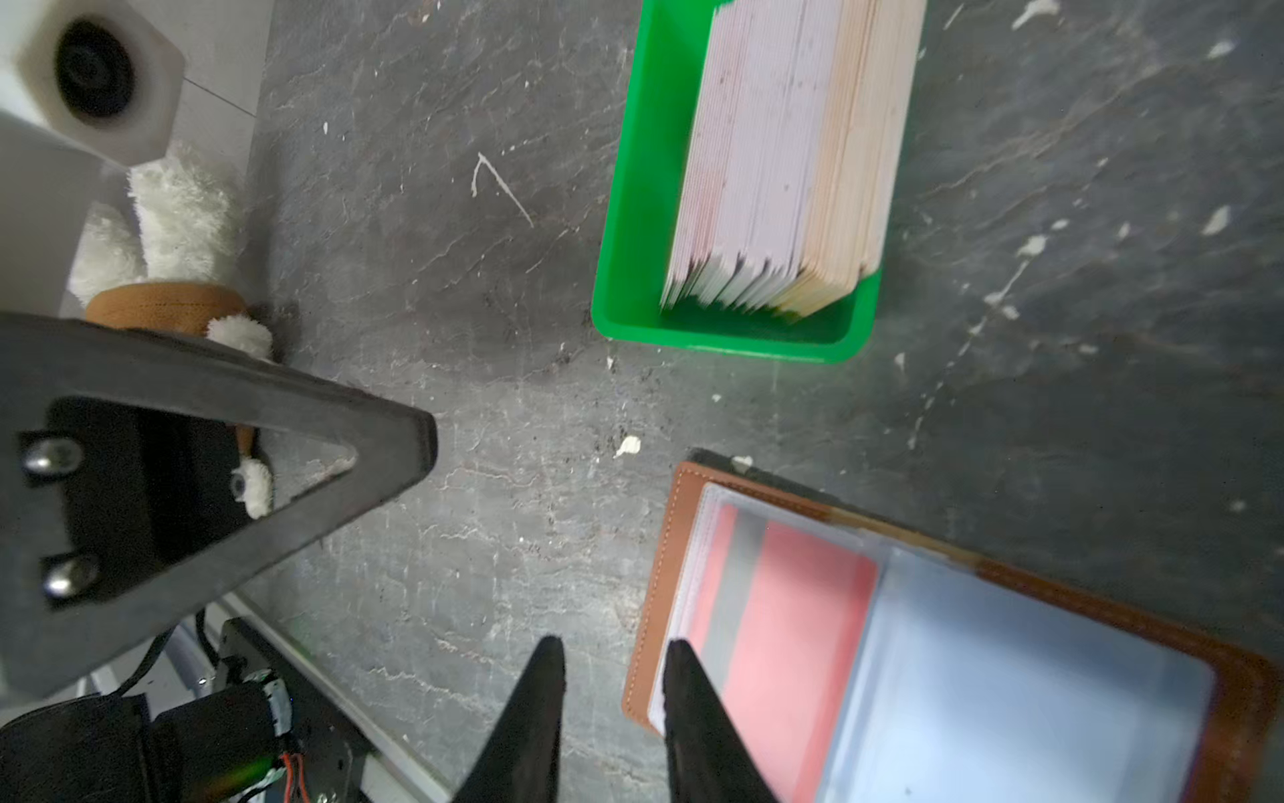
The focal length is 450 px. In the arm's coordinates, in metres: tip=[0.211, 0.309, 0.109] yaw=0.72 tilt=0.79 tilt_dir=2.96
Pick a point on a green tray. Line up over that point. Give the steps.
Green tray: at (630, 299)
Spot straight below the gripper: (733, 572)
Error right in the picture ≈ -0.033 m
Error up in the picture ≈ 0.099 m
Picture right, in the arm's axes = (cos(yaw), sin(yaw)) = (cos(0.72), sin(0.72)) = (0.752, 0.659)
Picture up, in the arm's axes = (-sin(yaw), cos(yaw)) = (-0.659, 0.752)
Move = error right × picture right + error up × picture up = -0.033 × (0.752, 0.659) + 0.099 × (-0.659, 0.752) = (-0.090, 0.053) m
New position = tip + move = (0.211, 0.309) + (-0.090, 0.053) = (0.121, 0.362) m
Distance to move = √((-0.090)² + 0.053²) = 0.104 m
Lined up already (within 0.02 m)? 0.104 ≥ 0.02, so no
